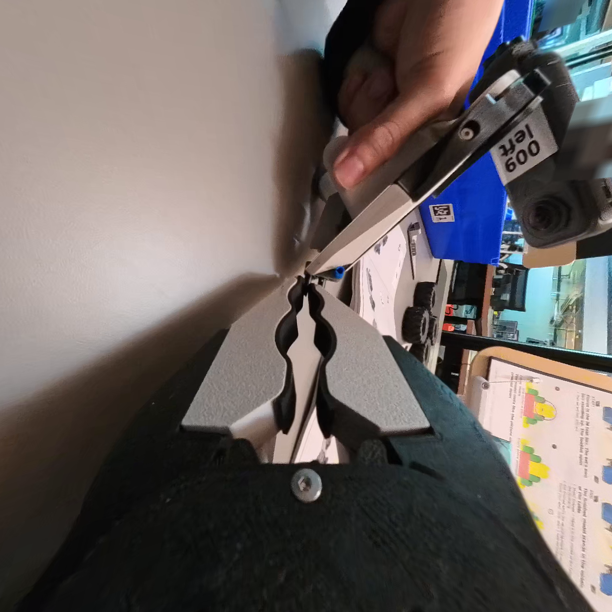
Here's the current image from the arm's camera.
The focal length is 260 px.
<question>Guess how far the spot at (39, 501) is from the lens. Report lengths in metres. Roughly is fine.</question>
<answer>0.08m</answer>
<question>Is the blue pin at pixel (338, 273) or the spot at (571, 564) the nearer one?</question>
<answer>the blue pin at pixel (338, 273)</answer>
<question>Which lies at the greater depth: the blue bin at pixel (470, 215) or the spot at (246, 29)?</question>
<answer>the blue bin at pixel (470, 215)</answer>
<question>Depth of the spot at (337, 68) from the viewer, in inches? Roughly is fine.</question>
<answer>6in</answer>
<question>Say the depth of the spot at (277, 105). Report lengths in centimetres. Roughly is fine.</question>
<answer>14cm</answer>
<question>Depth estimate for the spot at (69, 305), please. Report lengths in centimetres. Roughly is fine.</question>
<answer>8cm</answer>
